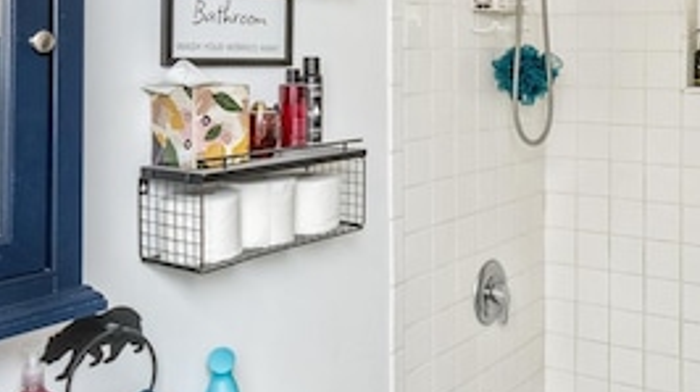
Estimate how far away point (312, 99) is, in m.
1.749
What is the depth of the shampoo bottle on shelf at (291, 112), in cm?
169.7
